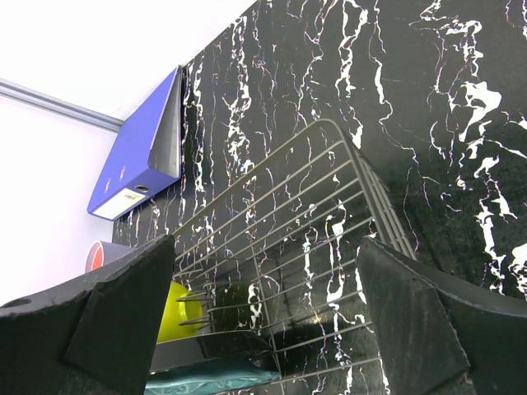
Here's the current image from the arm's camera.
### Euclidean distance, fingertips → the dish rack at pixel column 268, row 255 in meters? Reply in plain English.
The gap from the gripper tips to the dish rack at pixel column 268, row 255 is around 0.295 m.

